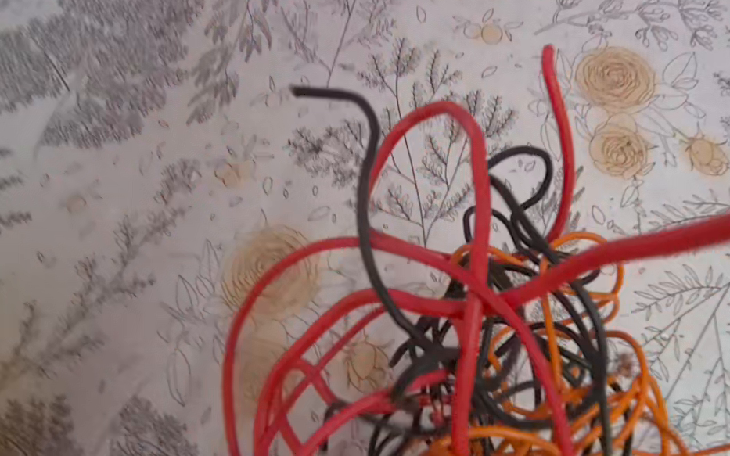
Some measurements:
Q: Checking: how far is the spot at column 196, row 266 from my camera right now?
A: 229 mm from the camera.
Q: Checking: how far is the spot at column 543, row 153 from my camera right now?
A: 227 mm from the camera.
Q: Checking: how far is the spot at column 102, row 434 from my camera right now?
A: 202 mm from the camera.
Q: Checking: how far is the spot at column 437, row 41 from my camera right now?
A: 269 mm from the camera.
